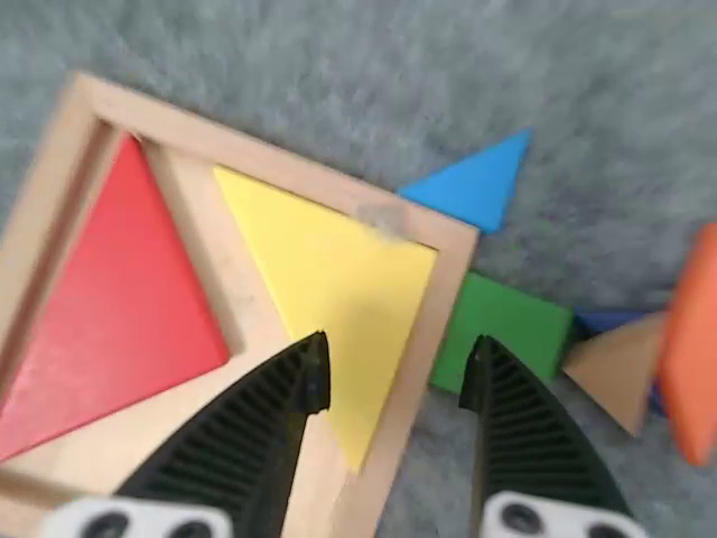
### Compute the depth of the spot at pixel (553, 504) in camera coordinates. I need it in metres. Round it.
approximately 0.07 metres

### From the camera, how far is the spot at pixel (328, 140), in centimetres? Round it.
approximately 16 centimetres

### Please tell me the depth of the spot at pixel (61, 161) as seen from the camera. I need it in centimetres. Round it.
approximately 14 centimetres

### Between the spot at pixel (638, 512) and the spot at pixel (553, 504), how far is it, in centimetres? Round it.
approximately 13 centimetres

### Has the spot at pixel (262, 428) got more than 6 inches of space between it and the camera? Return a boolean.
false

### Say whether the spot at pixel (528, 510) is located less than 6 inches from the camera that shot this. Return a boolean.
true

